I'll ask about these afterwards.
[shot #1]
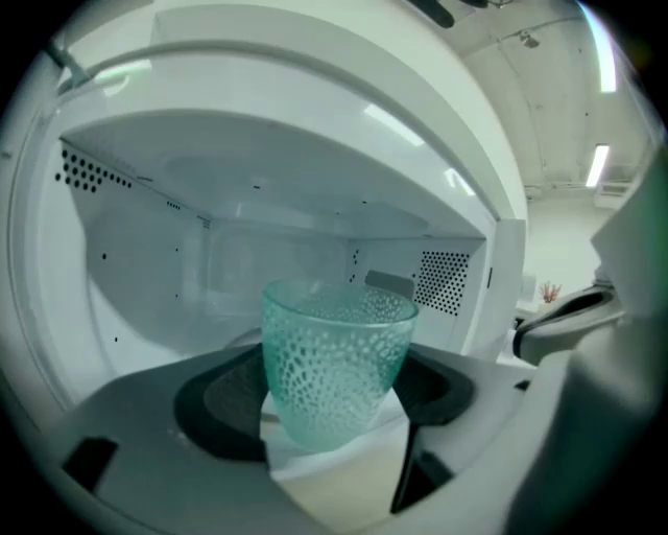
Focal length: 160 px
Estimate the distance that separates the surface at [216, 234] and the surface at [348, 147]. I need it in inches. 10.9
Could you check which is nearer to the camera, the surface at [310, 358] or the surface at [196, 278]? surface at [310, 358]
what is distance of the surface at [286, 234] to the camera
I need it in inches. 11.0
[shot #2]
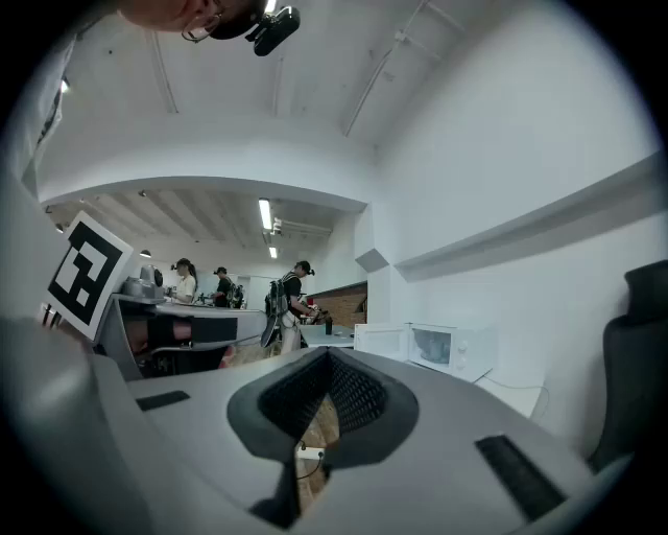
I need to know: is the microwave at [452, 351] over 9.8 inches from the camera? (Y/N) Y.
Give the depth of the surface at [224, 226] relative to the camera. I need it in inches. 165.5
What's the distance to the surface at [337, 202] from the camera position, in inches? 60.6
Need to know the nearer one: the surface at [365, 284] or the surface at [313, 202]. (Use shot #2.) surface at [313, 202]
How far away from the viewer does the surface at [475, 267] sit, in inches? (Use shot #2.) 30.0
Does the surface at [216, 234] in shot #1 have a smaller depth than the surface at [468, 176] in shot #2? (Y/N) Y.
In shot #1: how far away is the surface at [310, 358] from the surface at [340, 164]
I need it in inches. 3.2
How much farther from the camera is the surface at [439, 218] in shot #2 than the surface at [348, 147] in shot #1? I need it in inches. 33.1
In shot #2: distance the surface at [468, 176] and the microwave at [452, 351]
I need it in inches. 37.2
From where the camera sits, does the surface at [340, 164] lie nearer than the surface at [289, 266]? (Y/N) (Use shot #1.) Y.
